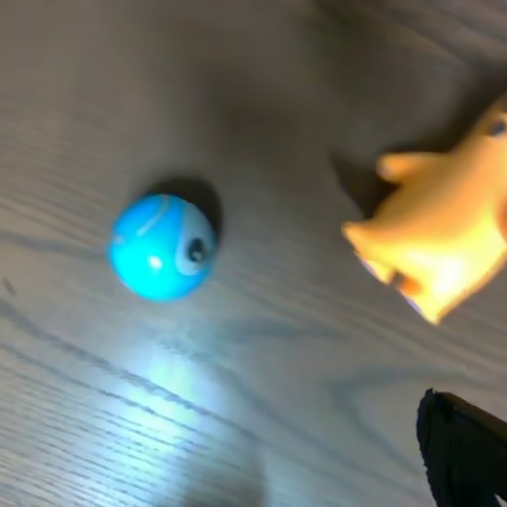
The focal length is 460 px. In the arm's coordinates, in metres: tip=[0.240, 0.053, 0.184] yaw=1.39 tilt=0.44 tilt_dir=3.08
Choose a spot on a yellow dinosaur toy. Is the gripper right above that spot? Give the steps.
Yellow dinosaur toy: at (464, 217)
Where the gripper would land: (214, 301)
Offset right in the image: about 0.123 m
Offset up in the image: about 0.050 m
Image right, in the arm's axes = (cos(yaw), sin(yaw)) = (cos(1.39), sin(1.39)) = (0.180, 0.984)
Image up, in the arm's axes = (-sin(yaw), cos(yaw)) = (-0.984, 0.180)
Move = offset right * image right + offset up * image up = 0.123 * (0.180, 0.984) + 0.050 * (-0.984, 0.180) = (-0.027, 0.130) m
Goal = tip + move = (0.240, 0.053) + (-0.027, 0.130) = (0.213, 0.183) m
Distance to move = sqrt((-0.027)^2 + 0.130^2) = 0.133 m
Lined up (within 0.02 m)? 0.133 >= 0.02, so no
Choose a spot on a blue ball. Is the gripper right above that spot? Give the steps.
Blue ball: at (162, 244)
Where the gripper would land: (214, 301)
Offset right in the image: about -0.025 m
Offset up in the image: about 0.036 m
Image right, in the arm's axes = (cos(yaw), sin(yaw)) = (cos(1.39), sin(1.39)) = (0.180, 0.984)
Image up, in the arm's axes = (-sin(yaw), cos(yaw)) = (-0.984, 0.180)
Move = offset right * image right + offset up * image up = -0.025 * (0.180, 0.984) + 0.036 * (-0.984, 0.180) = (-0.040, -0.018) m
Goal = tip + move = (0.240, 0.053) + (-0.040, -0.018) = (0.200, 0.035) m
Distance to move = sqrt((-0.040)^2 + (-0.018)^2) = 0.044 m
Lined up (within 0.02 m)? 0.044 >= 0.02, so no
